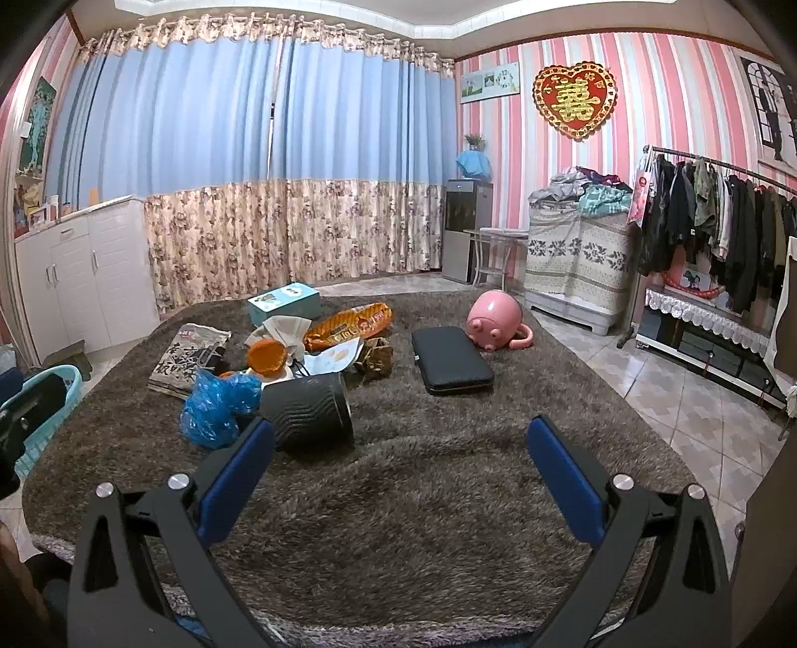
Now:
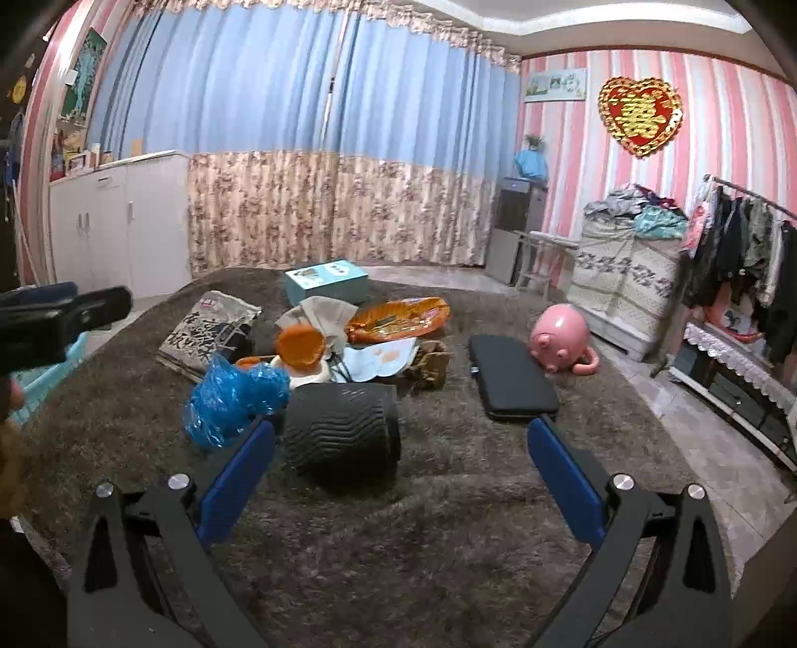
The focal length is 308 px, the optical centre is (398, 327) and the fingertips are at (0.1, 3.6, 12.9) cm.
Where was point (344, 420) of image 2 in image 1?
[304, 403]
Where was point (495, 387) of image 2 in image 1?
[433, 367]
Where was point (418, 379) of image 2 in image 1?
[367, 370]
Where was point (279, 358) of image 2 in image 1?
[251, 369]
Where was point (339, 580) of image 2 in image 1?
[314, 523]
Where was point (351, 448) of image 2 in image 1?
[314, 425]
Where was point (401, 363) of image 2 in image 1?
[350, 358]
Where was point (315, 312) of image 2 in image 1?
[276, 329]
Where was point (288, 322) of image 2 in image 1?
[254, 340]
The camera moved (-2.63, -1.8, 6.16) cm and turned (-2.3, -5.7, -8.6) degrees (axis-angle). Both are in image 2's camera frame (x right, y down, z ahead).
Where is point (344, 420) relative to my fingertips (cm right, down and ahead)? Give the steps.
Same point in image 1: (304, 403)
Lens distortion: small
With the camera's turn undone = (304, 403) rotated by (2.3, 5.7, 8.6) degrees = (328, 376)
Parallax in y = 376 - 420 = -44 px
Pixels from centre = 376 - 327 = 49 px
Depth = (focal length * move down - pixels from centre * move ahead) / parallax = (308 * (-1.8) - 49 * 6.16) / (-44) = (-554.4 - 301.84) / (-44) = -856.24 / (-44) = 19.5 cm
Right of the camera ~ -3.6 cm
Down from the camera ~ 6.1 cm
From the fingertips = (right, down, depth) - fingertips = (-3.6, 6.1, 19.5) - (0.1, 3.6, 12.9) = (-3.7, 2.5, 6.6) cm
Between the fingers? no
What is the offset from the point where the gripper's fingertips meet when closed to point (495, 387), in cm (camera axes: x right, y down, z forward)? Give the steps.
Same point in image 1: (433, 367)
Lens distortion: too large to triangulate
Estimated depth ~ 29.9 cm
Right of the camera ~ 9.9 cm
Down from the camera ~ 6.1 cm
From the fingertips = (right, down, depth) - fingertips = (9.9, 6.1, 29.9) - (0.1, 3.6, 12.9) = (9.8, 2.5, 17.0) cm
Between the fingers? no
